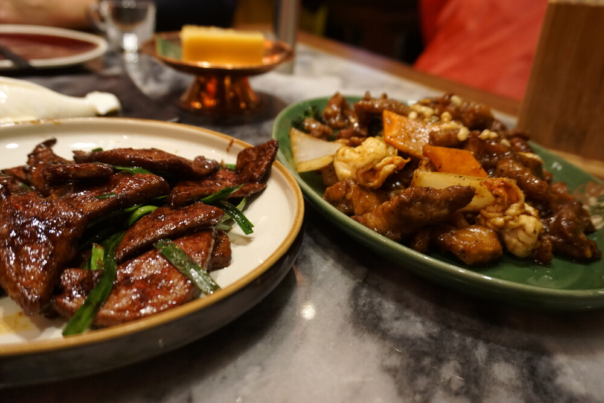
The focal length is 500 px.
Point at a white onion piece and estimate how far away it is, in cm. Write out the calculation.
Location: (456, 180)
Edges: (414, 173), (494, 198)
Span in pixels = √((494 - 414)² + (198 - 173)²) = 84 px
True span ≈ 4.9 cm
Distance = focal length × true span / span in pixels = 500 × 4.9 / 84 = 29.2 cm
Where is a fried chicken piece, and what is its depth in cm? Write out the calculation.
Location: (415, 210)
Edges: (363, 225), (475, 192)
Span in pixels = √((475 - 363)² + (225 - 192)²) = 117 px
True span ≈ 6.3 cm
Distance = focal length × true span / span in pixels = 500 × 6.3 / 117 = 26.9 cm
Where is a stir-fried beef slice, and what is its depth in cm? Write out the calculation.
Location: (138, 284)
Edges: (57, 310), (208, 260)
Span in pixels = √((208 - 57)² + (310 - 260)²) = 159 px
True span ≈ 7.1 cm
Distance = focal length × true span / span in pixels = 500 × 7.1 / 159 = 22.3 cm
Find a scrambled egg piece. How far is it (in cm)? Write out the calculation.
Location: (512, 219)
Edges: (487, 183), (531, 252)
Span in pixels = √((531 - 487)² + (252 - 183)²) = 82 px
True span ≈ 4.7 cm
Distance = focal length × true span / span in pixels = 500 × 4.7 / 82 = 28.7 cm
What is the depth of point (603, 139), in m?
0.45
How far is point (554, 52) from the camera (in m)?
0.45
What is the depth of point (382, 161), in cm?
30.9
